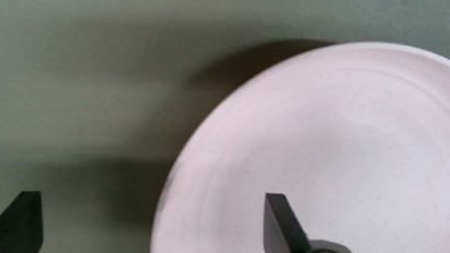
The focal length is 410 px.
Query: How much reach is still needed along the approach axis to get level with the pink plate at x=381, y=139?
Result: approximately 5.6 centimeters
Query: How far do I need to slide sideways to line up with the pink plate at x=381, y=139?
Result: right: 12.1 centimeters
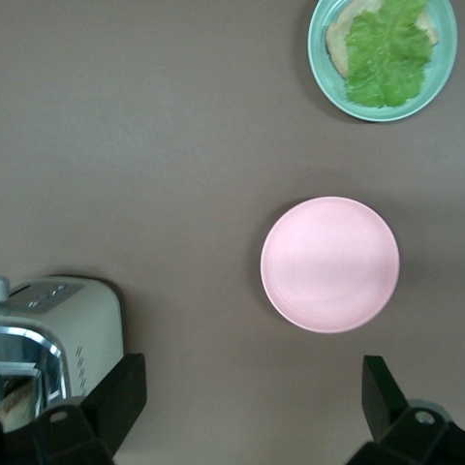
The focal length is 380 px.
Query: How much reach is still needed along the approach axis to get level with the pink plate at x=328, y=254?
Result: approximately 40.1 centimeters
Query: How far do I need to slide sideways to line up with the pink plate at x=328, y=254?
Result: right: 8.7 centimeters
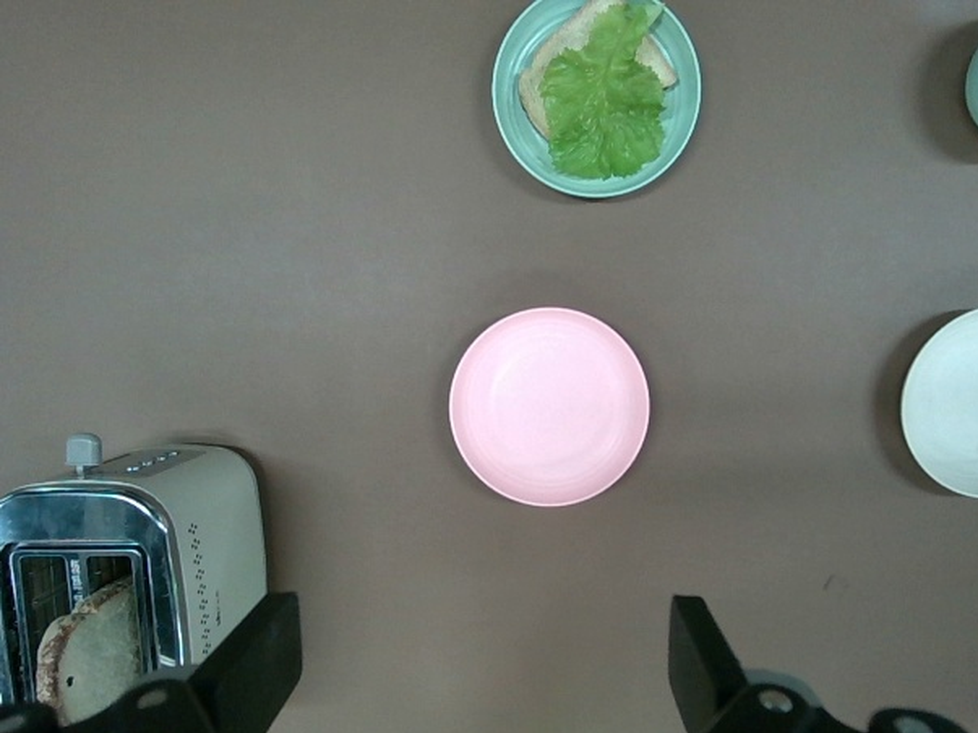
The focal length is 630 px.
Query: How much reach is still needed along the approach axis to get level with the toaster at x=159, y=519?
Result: approximately 32.3 centimeters
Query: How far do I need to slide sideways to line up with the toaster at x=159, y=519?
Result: left: 27.8 centimeters
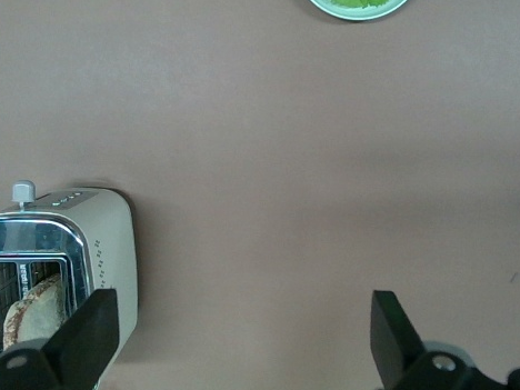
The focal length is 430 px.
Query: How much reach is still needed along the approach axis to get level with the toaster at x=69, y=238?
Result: approximately 33.7 centimeters
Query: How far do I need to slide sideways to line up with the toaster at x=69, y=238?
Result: left: 22.9 centimeters
